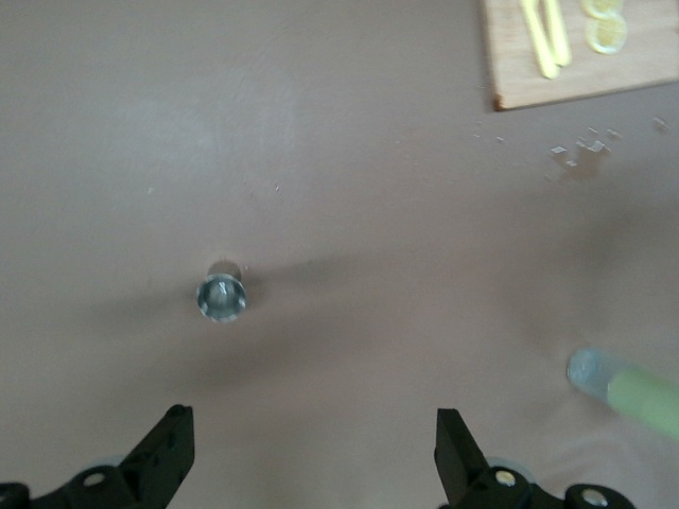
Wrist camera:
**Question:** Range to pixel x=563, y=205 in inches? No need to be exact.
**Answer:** roughly 25 in

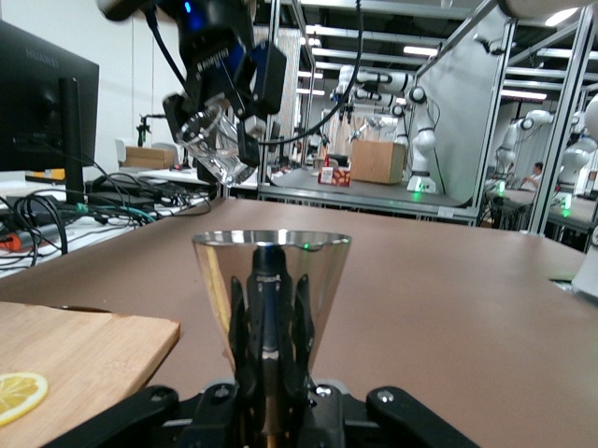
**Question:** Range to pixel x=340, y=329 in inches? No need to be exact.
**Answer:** roughly 18 in

